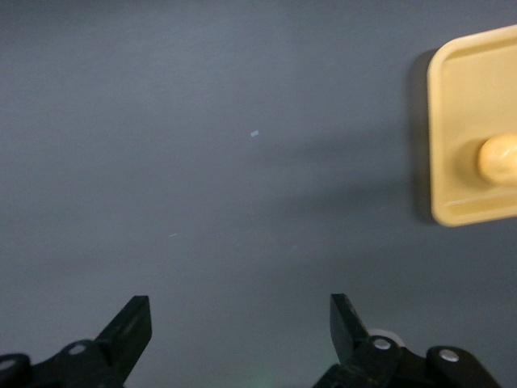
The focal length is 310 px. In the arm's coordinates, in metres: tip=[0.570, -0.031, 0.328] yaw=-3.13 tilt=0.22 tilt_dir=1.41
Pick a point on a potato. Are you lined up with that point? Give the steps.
Potato: pixel (498, 158)
Going straight down, the gripper lands at: (262, 171)
Gap right in the picture ~ 0.323 m
Gap up in the picture ~ 0.024 m
Picture right, in the arm's axes = (cos(yaw), sin(yaw)) = (cos(-3.13), sin(-3.13)) = (-1.000, -0.012)
Picture up, in the arm's axes = (-sin(yaw), cos(yaw)) = (0.012, -1.000)
Move = gap right * picture right + gap up * picture up = 0.323 * (-1.000, -0.012) + 0.024 * (0.012, -1.000) = (-0.323, -0.028) m
Goal = tip + move = (0.570, -0.031) + (-0.323, -0.028) = (0.247, -0.059) m
Length of the move = sqrt((-0.323)**2 + (-0.028)**2) = 0.324 m
Lined up (within 0.02 m)? 0.324 >= 0.02, so no
